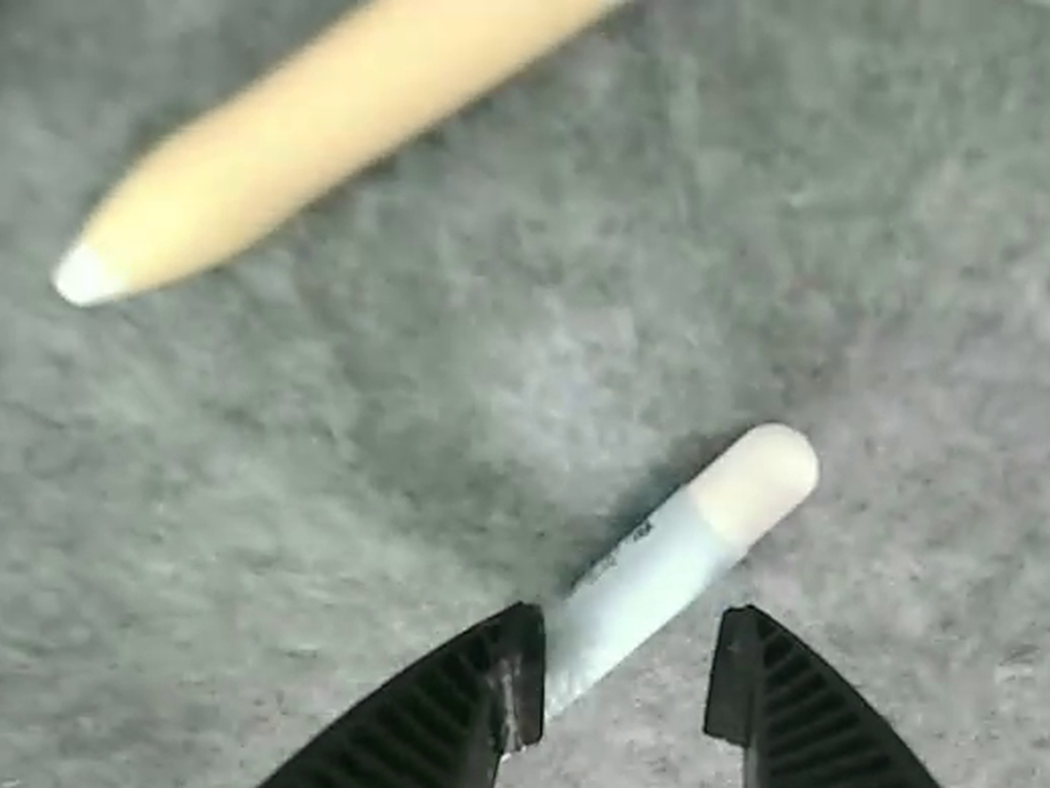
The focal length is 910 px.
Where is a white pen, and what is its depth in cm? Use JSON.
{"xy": [663, 559], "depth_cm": 11.7}
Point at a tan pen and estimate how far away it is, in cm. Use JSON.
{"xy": [317, 112], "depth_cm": 8.1}
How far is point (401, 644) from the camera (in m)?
0.129
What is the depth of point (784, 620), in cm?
14.0
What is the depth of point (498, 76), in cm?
8.4
